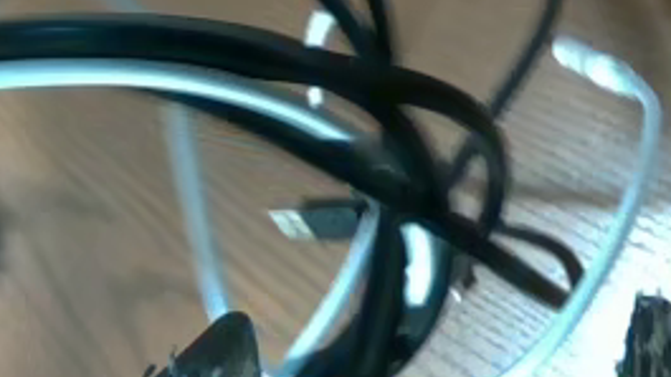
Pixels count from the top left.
Which is the more faraway one, point (x=419, y=67) or point (x=226, y=18)? -> point (x=226, y=18)
Point (x=292, y=337) — depth in m? Just the number. -> 0.314
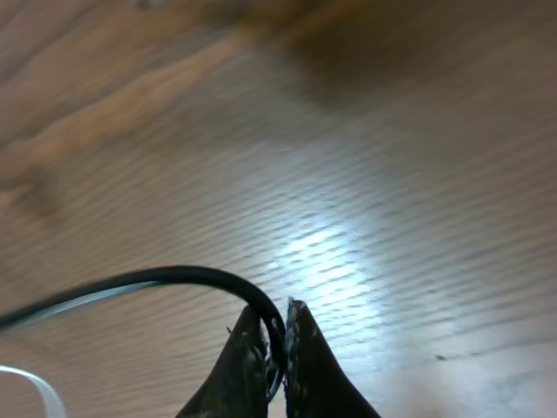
Which is the more faraway one, point (x=37, y=394) or point (x=221, y=30)? -> point (x=37, y=394)
Point (x=189, y=53) — depth in m? Just the number. -> 0.151
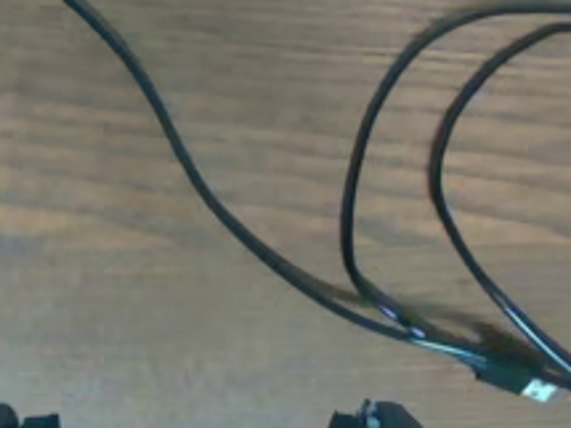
Point (x=545, y=3) — depth in m? Just the number. -> 0.431
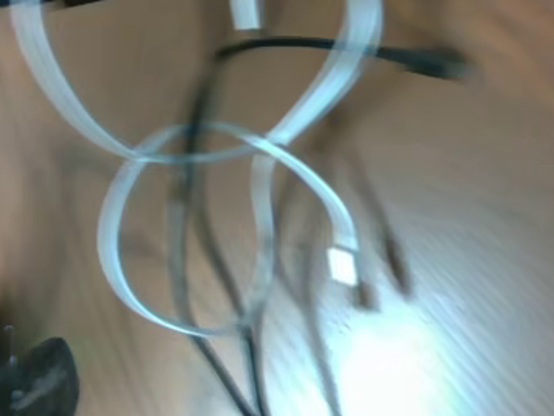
Point (x=301, y=225) — depth in m? Just the number. -> 0.255
